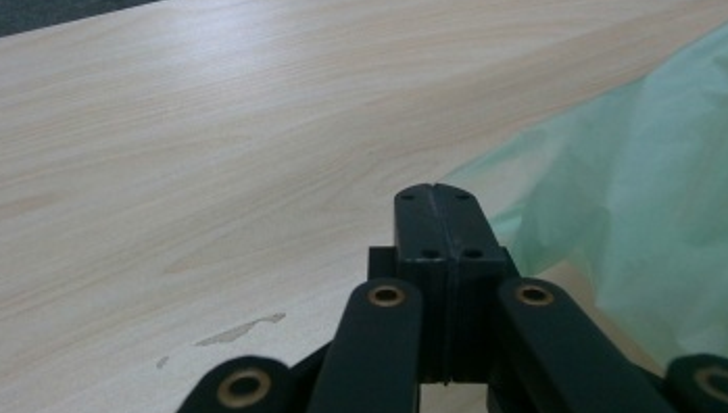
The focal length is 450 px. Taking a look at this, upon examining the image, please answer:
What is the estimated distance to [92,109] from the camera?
0.238m

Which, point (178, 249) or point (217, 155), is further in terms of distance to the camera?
point (217, 155)

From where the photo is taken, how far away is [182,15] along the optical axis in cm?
27.0

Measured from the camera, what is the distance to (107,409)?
0.177 metres

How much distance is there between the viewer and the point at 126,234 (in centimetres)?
20.8

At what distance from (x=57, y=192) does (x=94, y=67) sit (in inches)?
3.02

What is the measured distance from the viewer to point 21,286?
19.7cm

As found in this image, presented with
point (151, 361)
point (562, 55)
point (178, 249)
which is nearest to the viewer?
point (151, 361)

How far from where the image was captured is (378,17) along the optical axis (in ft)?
0.895

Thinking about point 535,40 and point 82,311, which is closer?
point 82,311

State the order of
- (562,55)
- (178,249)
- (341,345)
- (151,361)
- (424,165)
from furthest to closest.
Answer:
1. (562,55)
2. (424,165)
3. (178,249)
4. (151,361)
5. (341,345)

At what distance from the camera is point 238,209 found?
214 millimetres

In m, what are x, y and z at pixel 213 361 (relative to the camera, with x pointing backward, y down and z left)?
(-0.185, 0.061, 0.059)

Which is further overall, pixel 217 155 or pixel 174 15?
pixel 174 15

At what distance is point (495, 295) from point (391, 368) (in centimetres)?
2.5

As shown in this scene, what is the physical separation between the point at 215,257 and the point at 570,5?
26.5 cm

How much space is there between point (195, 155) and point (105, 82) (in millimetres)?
71

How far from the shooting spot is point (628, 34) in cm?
27.3

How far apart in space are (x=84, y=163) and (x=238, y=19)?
0.117 m

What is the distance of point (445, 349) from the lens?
3.24 inches

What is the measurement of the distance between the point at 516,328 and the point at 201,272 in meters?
0.165

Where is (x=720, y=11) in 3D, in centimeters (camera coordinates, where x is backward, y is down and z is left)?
(-28.5, -13.2, -24.2)

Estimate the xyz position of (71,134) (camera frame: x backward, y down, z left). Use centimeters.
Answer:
(-23.1, -3.6, 14.4)
